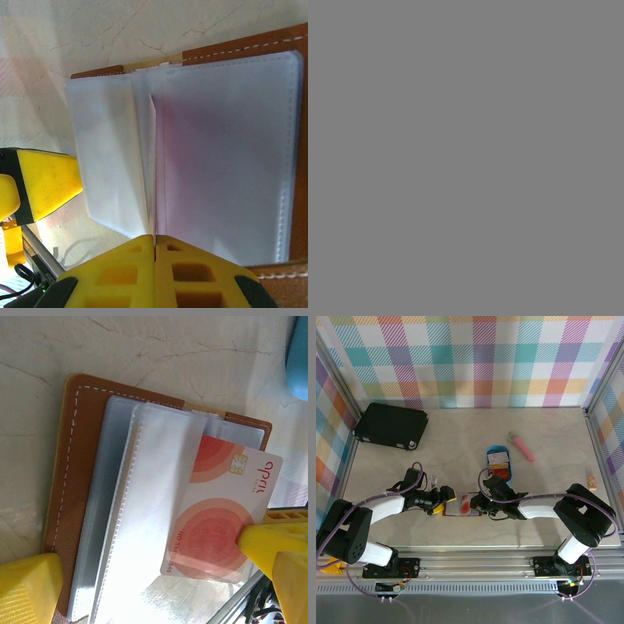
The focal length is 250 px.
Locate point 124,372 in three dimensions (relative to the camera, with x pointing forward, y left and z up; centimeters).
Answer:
(9.5, 1.1, 3.7)

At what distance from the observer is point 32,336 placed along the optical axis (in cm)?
7.0

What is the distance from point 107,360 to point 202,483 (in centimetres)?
7.9

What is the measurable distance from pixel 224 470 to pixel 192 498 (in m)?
0.023

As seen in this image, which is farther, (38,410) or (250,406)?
(250,406)

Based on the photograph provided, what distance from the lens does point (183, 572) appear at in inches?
5.83

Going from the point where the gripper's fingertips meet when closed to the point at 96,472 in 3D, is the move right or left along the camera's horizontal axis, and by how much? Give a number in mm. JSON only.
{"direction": "left", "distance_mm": 25}

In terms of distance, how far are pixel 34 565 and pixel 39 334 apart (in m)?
0.069

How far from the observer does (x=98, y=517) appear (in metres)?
0.095

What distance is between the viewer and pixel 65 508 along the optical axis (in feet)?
0.288

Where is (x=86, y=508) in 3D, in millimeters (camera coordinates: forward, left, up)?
(92, 24, -14)

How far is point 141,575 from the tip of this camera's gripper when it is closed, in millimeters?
37

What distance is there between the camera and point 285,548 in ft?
0.440

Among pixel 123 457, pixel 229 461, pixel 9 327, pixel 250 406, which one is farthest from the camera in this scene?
pixel 250 406

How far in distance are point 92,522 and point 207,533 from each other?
0.250 feet

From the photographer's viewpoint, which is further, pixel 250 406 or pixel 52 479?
pixel 250 406

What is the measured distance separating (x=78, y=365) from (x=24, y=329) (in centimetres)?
1.7

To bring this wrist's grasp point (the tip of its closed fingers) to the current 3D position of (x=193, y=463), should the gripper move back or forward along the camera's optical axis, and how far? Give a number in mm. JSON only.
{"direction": "forward", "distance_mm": 35}

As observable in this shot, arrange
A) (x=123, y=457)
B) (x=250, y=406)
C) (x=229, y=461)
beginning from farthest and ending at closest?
1. (x=250, y=406)
2. (x=229, y=461)
3. (x=123, y=457)

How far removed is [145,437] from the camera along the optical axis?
3.56 inches

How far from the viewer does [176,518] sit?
0.136 m

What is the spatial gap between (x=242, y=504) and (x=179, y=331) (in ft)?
0.319

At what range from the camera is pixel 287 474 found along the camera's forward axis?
33.1 cm

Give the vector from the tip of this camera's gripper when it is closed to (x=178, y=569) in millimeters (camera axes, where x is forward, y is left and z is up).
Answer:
(54, -9, -23)

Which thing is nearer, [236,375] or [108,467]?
[108,467]

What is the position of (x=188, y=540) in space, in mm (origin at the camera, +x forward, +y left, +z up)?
(143, -20, -41)

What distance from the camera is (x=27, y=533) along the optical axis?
0.087 m
